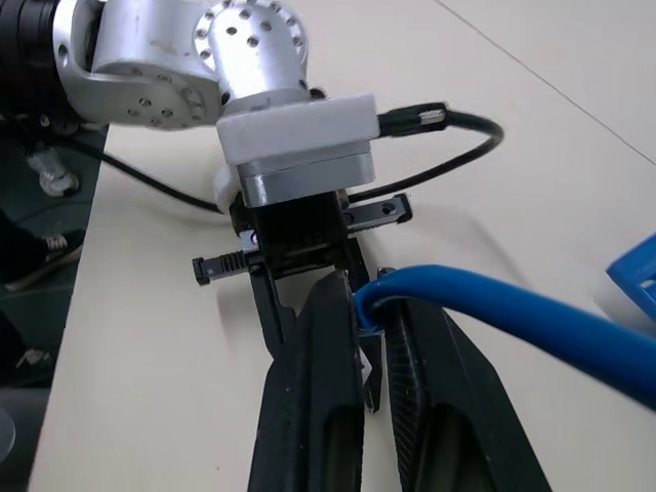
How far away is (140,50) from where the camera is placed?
6.73 inches

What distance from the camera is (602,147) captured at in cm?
30.6

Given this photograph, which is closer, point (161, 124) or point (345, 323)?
point (345, 323)

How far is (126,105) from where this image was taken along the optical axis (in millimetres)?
192

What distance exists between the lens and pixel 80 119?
204mm

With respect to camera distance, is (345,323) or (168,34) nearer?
(345,323)

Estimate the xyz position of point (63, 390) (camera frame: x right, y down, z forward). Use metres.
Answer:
(-0.126, 0.068, 0.193)

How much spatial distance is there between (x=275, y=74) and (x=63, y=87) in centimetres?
10.1

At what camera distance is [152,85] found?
7.15 inches

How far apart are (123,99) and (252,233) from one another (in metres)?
0.093

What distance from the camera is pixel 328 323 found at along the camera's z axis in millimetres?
73

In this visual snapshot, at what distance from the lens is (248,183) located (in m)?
0.127

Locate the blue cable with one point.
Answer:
(482, 309)

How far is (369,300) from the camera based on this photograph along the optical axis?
3.24 inches

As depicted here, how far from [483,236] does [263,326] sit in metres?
0.151

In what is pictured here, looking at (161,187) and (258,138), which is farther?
(161,187)

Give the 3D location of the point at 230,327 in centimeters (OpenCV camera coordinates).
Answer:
(-5.0, 4.1, 21.1)

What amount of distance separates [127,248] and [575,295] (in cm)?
26.2
